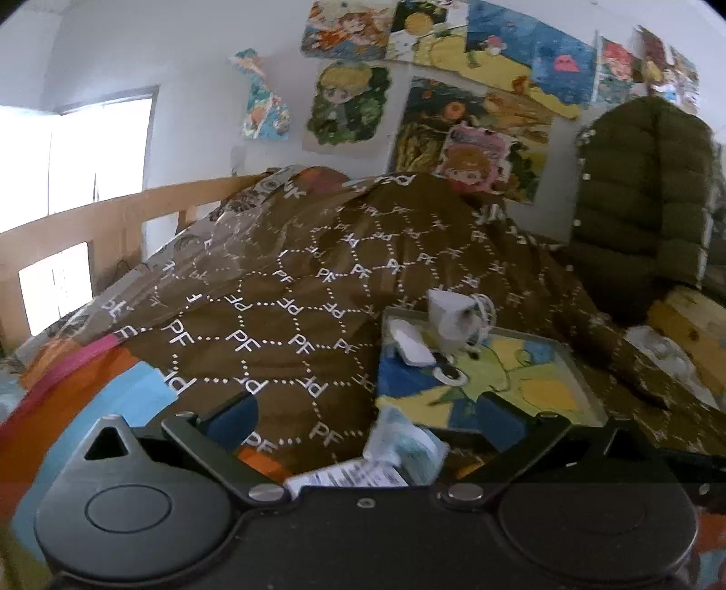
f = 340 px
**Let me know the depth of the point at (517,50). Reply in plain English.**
Relative to the camera, the point at (517,50) sits at a depth of 845 millimeters.

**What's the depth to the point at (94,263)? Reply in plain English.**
The camera sees the point at (94,263) at a depth of 389 millimeters.

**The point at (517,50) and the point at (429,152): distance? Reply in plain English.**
The distance separating the point at (517,50) and the point at (429,152) is roughly 541 millimeters.

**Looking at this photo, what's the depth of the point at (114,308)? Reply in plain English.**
From the lens, the point at (114,308) is about 292 millimeters away.

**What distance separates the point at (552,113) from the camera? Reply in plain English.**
From the lens, the point at (552,113) is about 925 millimeters away.

